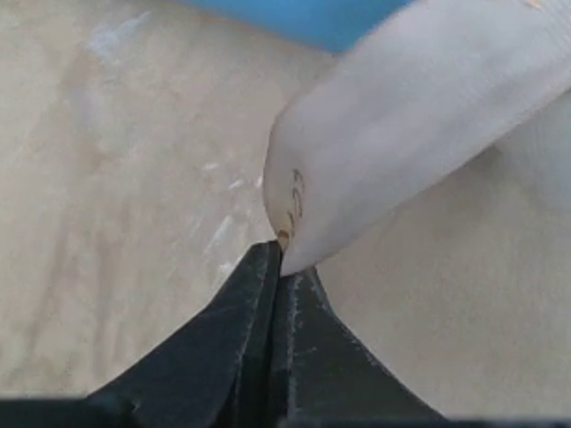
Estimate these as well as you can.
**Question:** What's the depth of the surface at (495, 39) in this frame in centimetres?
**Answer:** Roughly 10.0cm from the viewpoint.

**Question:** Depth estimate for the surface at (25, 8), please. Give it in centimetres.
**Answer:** 19.6cm from the camera.

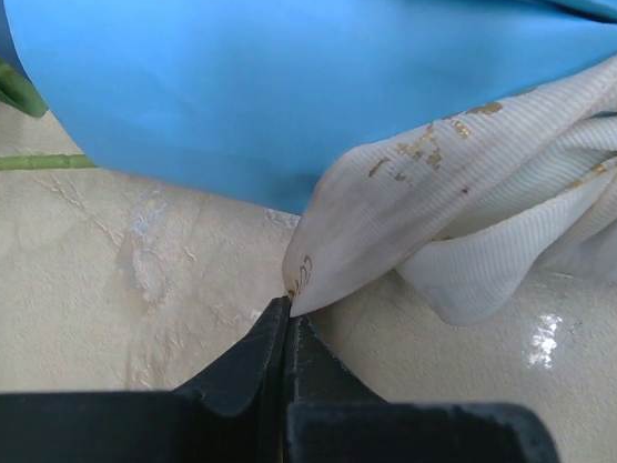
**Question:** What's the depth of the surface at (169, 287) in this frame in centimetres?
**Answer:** Roughly 16.8cm from the viewpoint.

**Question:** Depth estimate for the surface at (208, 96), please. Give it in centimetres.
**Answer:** 9.1cm from the camera.

